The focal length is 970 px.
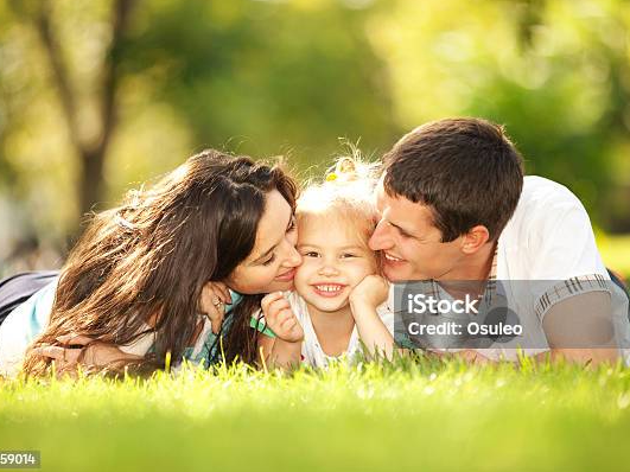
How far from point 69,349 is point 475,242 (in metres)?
1.98

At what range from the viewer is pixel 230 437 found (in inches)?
105

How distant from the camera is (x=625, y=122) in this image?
3176 centimetres

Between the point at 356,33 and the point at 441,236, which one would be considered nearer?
the point at 441,236

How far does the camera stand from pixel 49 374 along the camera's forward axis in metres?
4.32

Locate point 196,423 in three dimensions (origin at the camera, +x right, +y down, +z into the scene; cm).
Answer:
(-36, 57, 294)

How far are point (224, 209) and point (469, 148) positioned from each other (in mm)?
1215

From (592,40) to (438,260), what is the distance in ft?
86.4

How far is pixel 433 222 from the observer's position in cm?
455

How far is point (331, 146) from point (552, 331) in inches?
1223

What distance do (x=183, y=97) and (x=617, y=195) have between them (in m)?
28.2

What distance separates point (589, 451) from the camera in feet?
8.20

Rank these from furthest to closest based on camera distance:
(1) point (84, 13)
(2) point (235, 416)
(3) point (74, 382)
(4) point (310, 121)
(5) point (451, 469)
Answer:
(4) point (310, 121) → (1) point (84, 13) → (3) point (74, 382) → (2) point (235, 416) → (5) point (451, 469)

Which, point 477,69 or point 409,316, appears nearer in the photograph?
point 409,316

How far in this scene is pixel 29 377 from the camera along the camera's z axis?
4.03 metres

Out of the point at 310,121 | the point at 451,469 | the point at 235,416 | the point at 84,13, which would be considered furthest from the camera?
the point at 310,121

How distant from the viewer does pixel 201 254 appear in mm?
4657

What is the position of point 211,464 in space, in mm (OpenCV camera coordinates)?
(-261, 578, 2462)

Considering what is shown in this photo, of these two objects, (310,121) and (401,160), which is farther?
(310,121)

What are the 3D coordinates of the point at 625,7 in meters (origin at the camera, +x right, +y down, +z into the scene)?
(3.98, -2.93, 12.37)

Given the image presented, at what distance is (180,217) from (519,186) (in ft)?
5.35

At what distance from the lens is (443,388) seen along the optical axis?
129 inches

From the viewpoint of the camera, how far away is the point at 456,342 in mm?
4469
